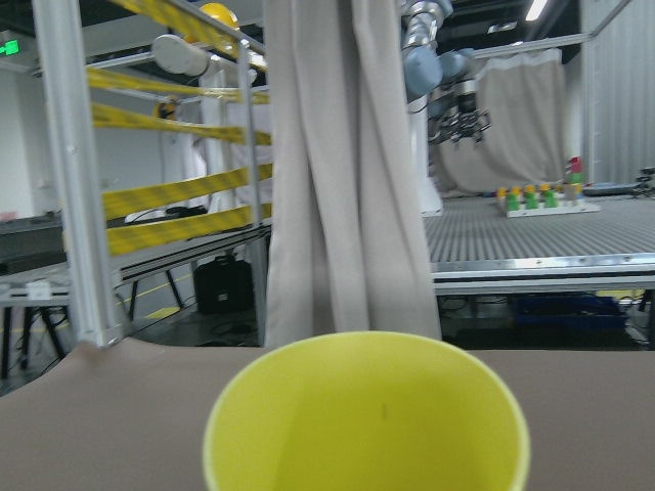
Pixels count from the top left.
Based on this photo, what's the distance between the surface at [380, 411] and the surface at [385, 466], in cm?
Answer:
1.8 centimetres.
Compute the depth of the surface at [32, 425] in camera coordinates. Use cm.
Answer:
46.6 centimetres.
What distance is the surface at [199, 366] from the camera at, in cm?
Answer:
59.8 centimetres.
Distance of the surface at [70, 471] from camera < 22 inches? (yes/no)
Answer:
Yes.
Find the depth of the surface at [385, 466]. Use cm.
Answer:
15.6 centimetres.
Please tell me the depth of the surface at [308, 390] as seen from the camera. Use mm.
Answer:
151 millimetres.
